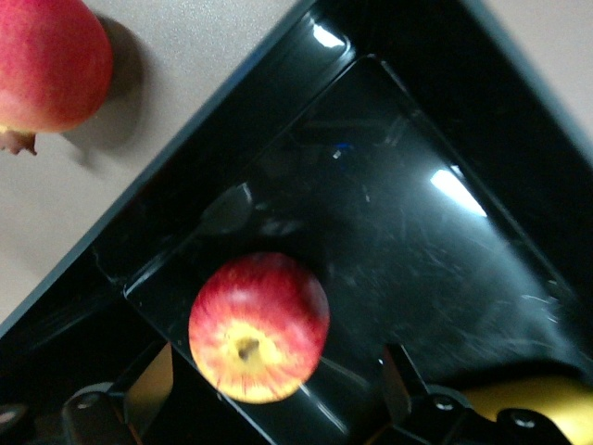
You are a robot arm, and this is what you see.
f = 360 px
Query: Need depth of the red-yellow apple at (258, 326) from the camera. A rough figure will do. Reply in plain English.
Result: Measured from the camera, the red-yellow apple at (258, 326) is 0.16 m away.
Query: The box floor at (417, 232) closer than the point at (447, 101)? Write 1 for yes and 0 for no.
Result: 0
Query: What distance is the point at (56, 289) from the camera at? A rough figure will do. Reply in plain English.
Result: The distance between the lens and the point at (56, 289) is 0.14 m.
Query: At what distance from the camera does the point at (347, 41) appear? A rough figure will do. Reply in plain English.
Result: Relative to the camera, the point at (347, 41) sits at a depth of 0.18 m.
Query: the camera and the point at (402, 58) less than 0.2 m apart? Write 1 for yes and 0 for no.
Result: 1
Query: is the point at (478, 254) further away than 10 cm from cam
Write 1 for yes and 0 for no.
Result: 1
